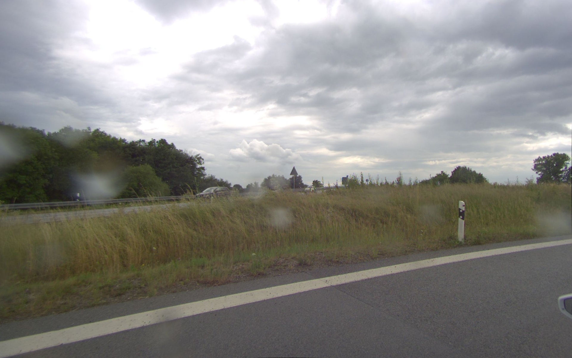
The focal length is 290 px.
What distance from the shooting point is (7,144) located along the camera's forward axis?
27.7 metres

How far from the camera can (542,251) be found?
6.31 m

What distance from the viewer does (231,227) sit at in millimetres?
8761

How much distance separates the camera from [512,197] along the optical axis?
1644 centimetres

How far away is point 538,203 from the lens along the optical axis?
15.8 m

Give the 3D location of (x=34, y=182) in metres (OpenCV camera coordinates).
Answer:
(-25.85, 0.12, 29.83)

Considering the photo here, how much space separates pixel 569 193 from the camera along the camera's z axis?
2054 centimetres

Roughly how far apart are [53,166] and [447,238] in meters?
40.4

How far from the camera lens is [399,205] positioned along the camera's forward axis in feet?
43.1

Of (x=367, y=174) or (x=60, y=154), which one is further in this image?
(x=60, y=154)

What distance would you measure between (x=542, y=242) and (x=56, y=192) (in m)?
47.2

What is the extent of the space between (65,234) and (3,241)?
104cm

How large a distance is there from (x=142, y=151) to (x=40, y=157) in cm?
4303

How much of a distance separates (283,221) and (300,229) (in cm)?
75

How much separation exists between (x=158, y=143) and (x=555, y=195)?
7394 centimetres

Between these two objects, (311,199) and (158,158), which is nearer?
(311,199)

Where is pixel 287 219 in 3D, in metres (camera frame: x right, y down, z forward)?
(-0.01, 1.24, 9.83)

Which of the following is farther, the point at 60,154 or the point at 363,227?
the point at 60,154

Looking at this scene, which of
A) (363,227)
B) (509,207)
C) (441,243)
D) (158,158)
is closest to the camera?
(441,243)

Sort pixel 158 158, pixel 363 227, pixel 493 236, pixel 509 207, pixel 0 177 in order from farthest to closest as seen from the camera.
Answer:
pixel 158 158 → pixel 0 177 → pixel 509 207 → pixel 363 227 → pixel 493 236

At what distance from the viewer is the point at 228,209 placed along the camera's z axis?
1036cm

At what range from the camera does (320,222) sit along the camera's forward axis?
372 inches

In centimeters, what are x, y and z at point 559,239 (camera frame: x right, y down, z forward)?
(725, 148, 782)
